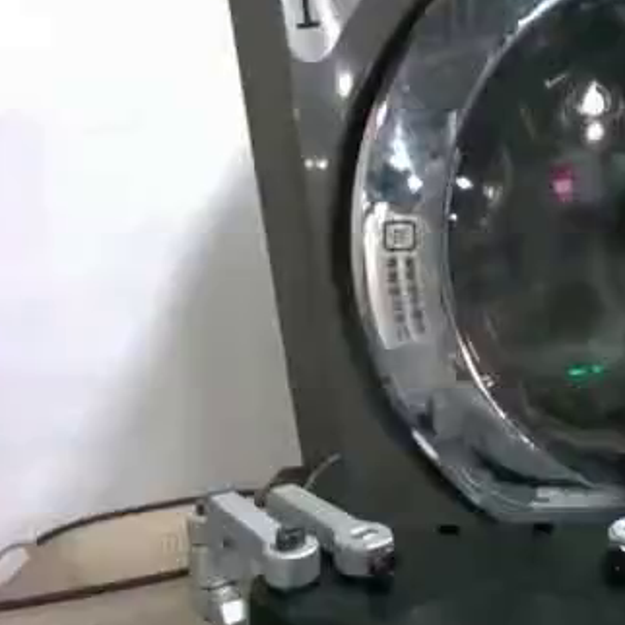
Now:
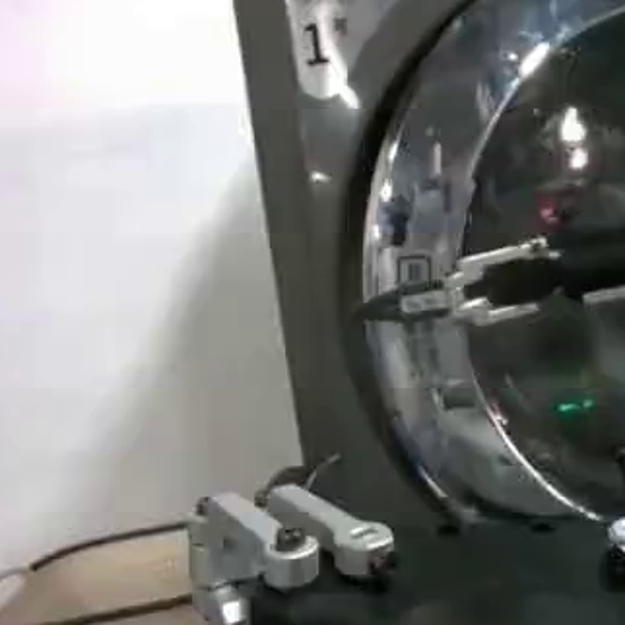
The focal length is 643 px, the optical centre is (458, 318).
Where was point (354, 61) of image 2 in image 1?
[345, 23]
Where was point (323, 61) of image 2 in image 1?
[312, 24]
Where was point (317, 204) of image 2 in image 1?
[311, 172]
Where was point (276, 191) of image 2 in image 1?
[268, 158]
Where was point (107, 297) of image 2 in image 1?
[108, 277]
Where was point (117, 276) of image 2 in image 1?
[117, 255]
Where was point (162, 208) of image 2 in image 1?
[161, 187]
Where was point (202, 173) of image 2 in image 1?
[201, 152]
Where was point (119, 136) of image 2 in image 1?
[117, 115]
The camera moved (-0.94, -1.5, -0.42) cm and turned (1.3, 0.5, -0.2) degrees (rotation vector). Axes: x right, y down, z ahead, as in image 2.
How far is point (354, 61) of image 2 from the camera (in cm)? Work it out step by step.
In image 1: (345, 23)
Lens distortion: small
With the camera's turn undone = (345, 23) rotated by (-1.3, -0.5, 0.2) degrees = (341, 40)
Parallax in y = 40 − 61 = -21 px
Pixels from centre = 40 − 318 = -278 px
Depth = (focal length × move down − pixels from centre × move ahead) ÷ parallax = (643 × (-1.5) − (-278) × (-0.42)) ÷ (-21) = (-964.5 − 116.76) ÷ (-21) = -1081.26 ÷ (-21) = 51.5 cm
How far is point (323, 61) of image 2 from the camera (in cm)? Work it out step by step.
In image 1: (312, 24)
Lens distortion: small
With the camera's turn undone = (312, 24) rotated by (-1.3, -0.5, 0.2) degrees = (309, 40)
Parallax in y = 40 − 61 = -21 px
Pixels from centre = 40 − 318 = -278 px
Depth = (focal length × move down − pixels from centre × move ahead) ÷ parallax = (643 × (-1.5) − (-278) × (-0.42)) ÷ (-21) = (-964.5 − 116.76) ÷ (-21) = -1081.26 ÷ (-21) = 51.5 cm
